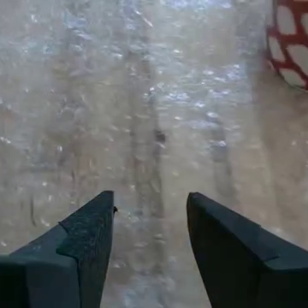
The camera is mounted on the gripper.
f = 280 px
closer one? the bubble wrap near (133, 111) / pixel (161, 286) That would be pixel (161, 286).
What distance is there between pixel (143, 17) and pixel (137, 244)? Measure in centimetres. Looks like 13.8 centimetres.
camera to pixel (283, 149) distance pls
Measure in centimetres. 14.5 centimetres, roughly.
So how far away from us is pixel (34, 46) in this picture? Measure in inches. Estimated at 6.7 inches.
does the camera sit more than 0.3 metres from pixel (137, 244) no
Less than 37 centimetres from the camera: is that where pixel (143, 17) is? yes
